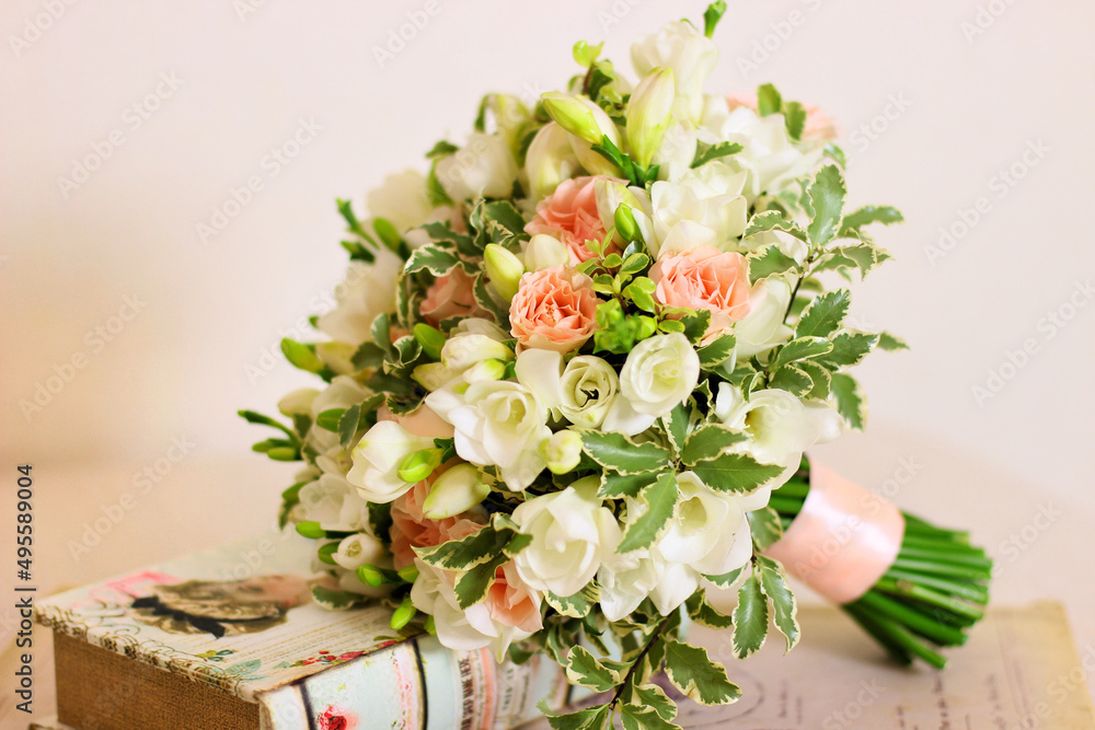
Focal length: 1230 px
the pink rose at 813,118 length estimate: 0.05 meters
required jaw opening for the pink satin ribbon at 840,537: 0.05 meters
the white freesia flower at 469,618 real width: 0.04 meters
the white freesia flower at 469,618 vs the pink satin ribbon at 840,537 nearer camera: The white freesia flower
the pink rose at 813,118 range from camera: 0.52 meters
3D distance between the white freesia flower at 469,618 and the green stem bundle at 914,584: 0.24 meters
